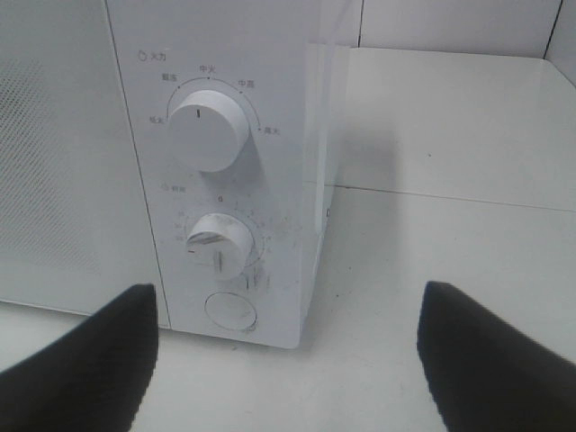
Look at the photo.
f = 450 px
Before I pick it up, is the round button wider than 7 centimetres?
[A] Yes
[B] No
B

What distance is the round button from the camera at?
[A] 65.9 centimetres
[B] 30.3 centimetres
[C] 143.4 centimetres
B

